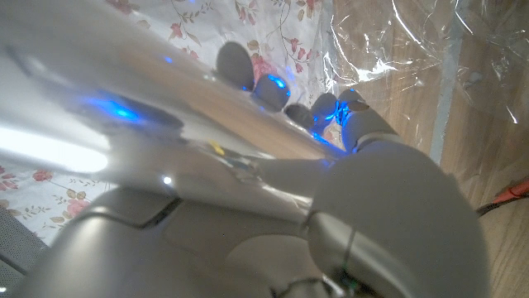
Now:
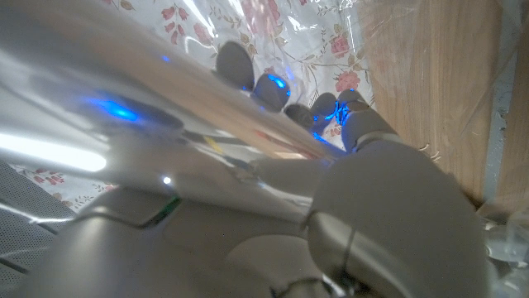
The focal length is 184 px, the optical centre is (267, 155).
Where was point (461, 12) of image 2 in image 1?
[409, 125]
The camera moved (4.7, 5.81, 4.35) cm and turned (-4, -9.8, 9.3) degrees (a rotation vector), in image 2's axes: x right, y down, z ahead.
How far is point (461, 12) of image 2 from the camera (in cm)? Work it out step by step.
Match in image 1: (409, 125)
Lens distortion: small, but non-square pixels can throw off triangulation
Depth ≈ 25.7 cm
